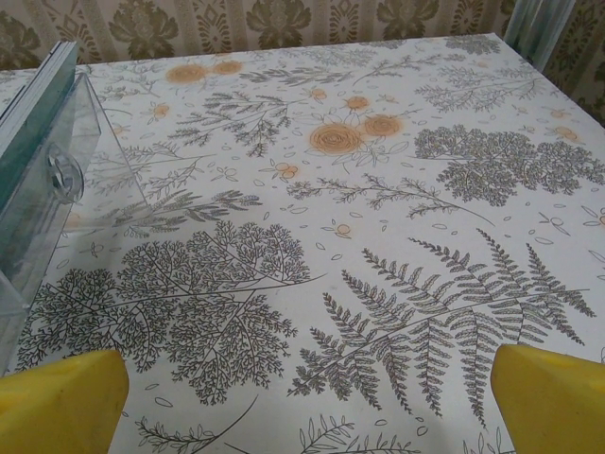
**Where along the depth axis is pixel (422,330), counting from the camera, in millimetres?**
182 mm

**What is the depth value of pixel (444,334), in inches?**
7.1 in

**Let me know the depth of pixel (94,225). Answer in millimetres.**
233 mm

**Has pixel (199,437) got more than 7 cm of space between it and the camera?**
yep

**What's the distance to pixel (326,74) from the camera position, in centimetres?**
35.8 cm

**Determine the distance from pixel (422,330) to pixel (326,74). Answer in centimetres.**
26.9 cm

